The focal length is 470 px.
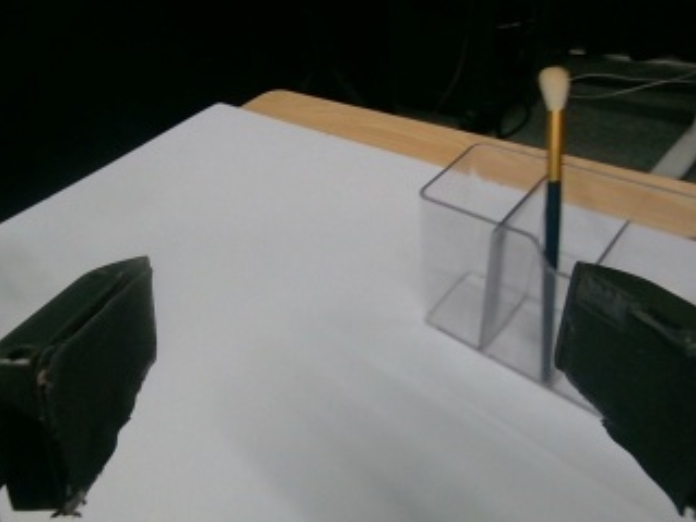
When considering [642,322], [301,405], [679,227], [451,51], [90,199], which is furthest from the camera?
[451,51]

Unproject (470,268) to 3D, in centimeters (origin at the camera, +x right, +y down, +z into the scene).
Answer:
(6.3, 0.4, 25.3)

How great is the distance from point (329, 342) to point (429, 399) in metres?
0.074

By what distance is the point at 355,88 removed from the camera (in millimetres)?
1554

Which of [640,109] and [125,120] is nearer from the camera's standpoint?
[125,120]

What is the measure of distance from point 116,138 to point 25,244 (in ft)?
2.289

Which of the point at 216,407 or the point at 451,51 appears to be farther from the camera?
the point at 451,51

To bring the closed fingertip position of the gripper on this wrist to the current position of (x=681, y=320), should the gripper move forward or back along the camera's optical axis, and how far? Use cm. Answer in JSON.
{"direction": "back", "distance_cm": 4.7}

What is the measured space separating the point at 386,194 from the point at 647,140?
1.479 metres

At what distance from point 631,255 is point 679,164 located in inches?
54.80

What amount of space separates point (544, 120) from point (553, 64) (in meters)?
0.456

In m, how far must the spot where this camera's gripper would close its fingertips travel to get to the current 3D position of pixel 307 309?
0.226

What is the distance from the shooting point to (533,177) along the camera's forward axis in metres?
0.263

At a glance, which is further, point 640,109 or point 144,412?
point 640,109

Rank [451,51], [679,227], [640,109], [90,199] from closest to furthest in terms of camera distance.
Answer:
[679,227] < [90,199] < [451,51] < [640,109]

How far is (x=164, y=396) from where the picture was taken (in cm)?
29.3

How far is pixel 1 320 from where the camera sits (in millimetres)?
361

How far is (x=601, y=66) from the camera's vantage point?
196.7 cm

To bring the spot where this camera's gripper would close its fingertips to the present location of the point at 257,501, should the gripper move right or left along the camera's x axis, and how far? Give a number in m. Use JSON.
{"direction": "left", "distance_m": 0.046}

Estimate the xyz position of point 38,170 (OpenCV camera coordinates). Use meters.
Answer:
(-0.622, -0.181, 0.895)

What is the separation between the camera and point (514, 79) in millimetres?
1744

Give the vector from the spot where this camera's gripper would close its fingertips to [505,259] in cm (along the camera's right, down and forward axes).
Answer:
(7.5, -0.7, 11.9)

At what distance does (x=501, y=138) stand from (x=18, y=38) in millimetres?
1438

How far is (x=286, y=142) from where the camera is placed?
52.0cm

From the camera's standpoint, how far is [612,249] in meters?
0.253

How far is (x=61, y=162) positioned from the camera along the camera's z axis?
3.069 feet

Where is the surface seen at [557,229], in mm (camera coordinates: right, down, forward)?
(107, -16, 253)
